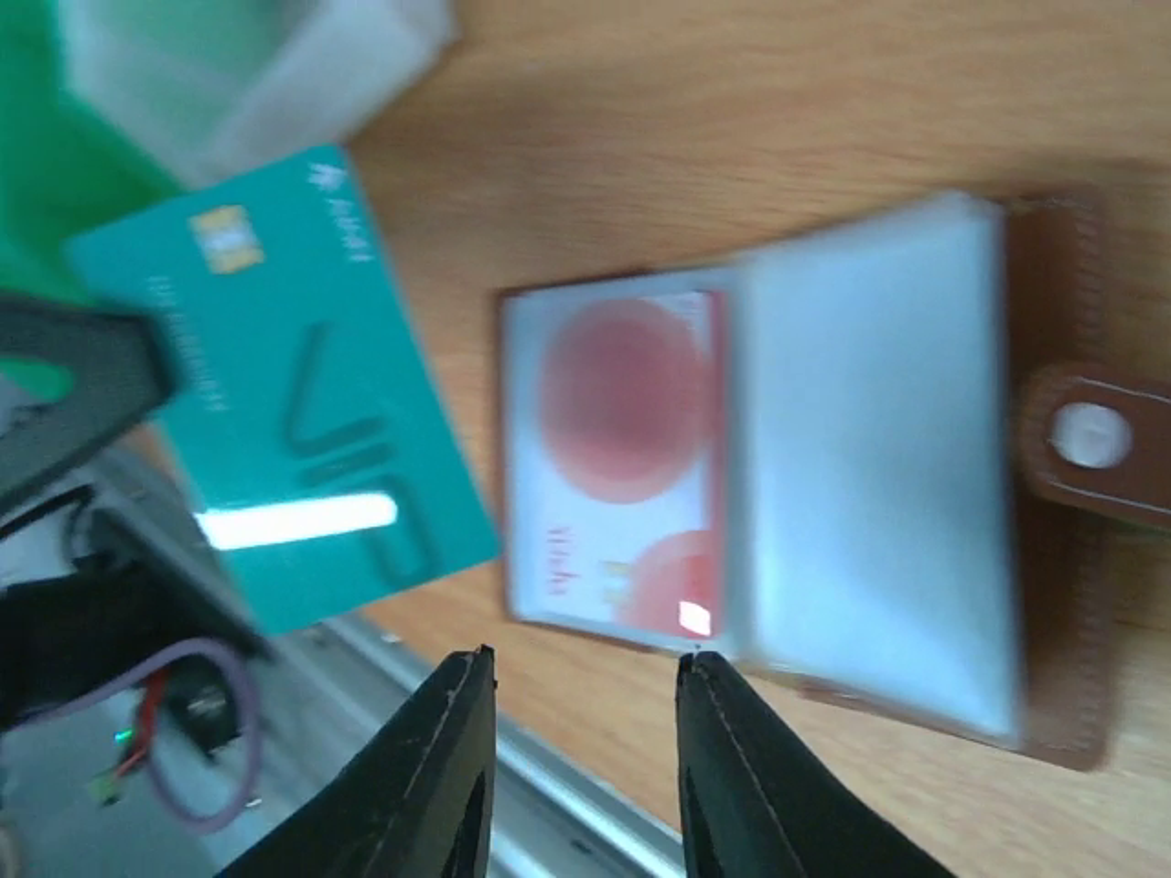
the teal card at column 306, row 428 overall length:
3.2 in.
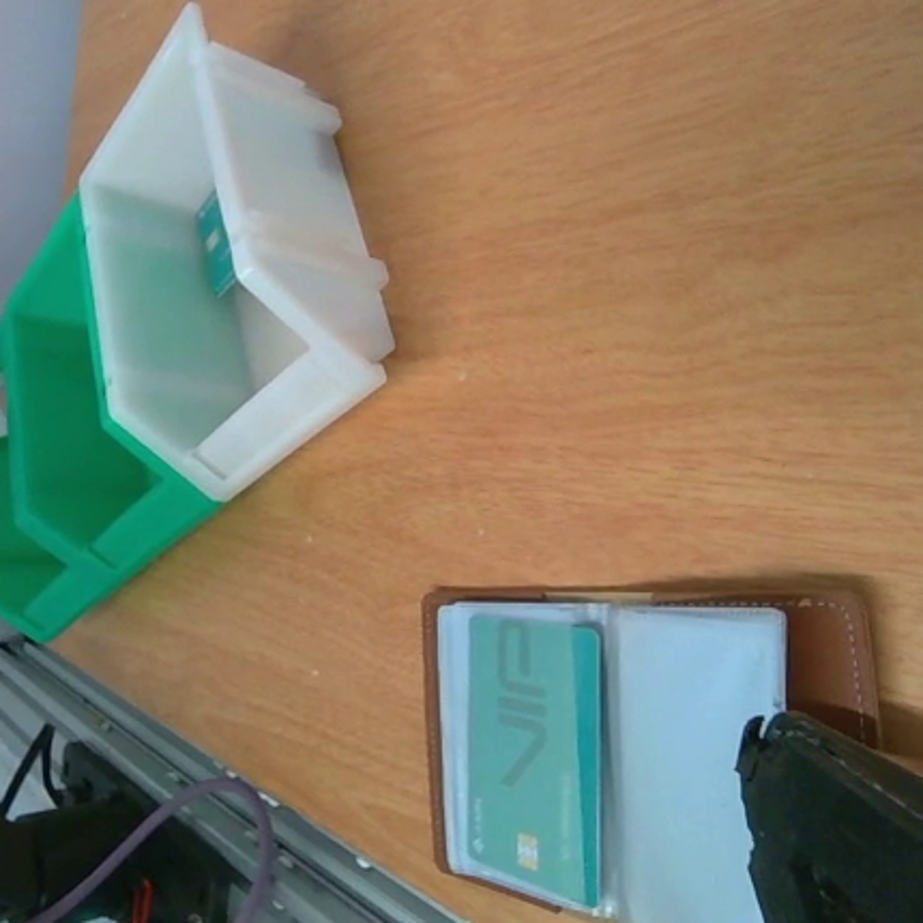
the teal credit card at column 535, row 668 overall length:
3.4 in.
